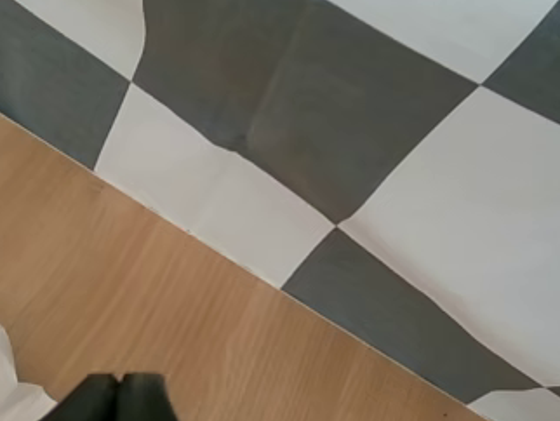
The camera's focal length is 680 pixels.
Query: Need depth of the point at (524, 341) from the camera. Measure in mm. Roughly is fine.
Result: 411 mm.
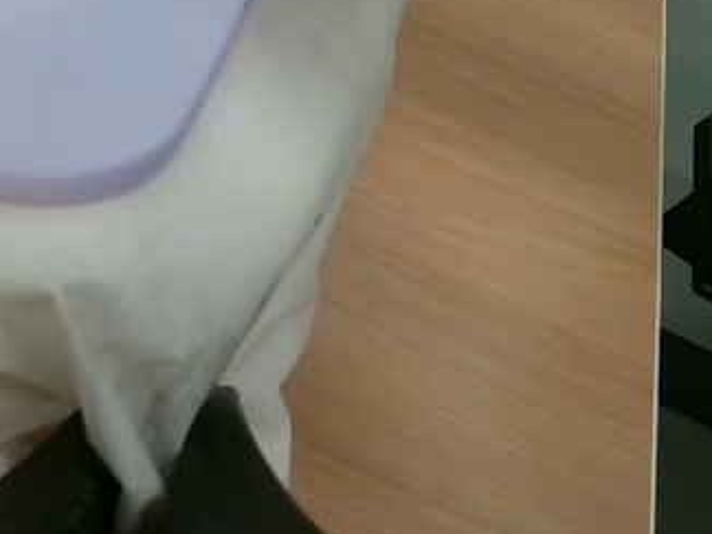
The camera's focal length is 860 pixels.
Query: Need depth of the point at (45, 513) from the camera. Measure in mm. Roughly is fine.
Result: 78 mm.
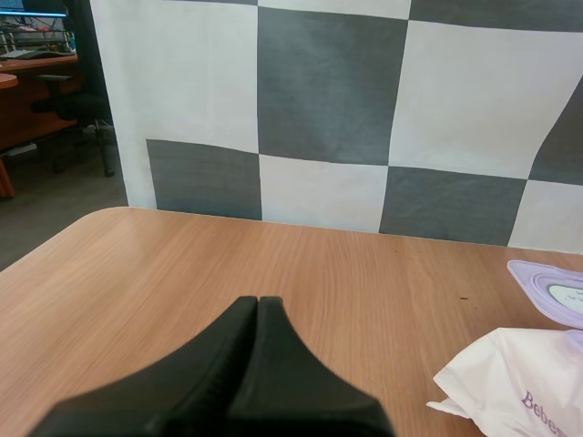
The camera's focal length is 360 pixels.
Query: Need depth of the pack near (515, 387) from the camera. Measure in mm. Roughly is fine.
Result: 196 mm.
